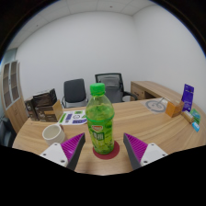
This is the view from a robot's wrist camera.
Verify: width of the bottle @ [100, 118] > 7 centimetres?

no

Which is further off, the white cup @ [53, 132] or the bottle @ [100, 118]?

the white cup

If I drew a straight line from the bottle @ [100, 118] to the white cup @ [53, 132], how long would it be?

21 centimetres

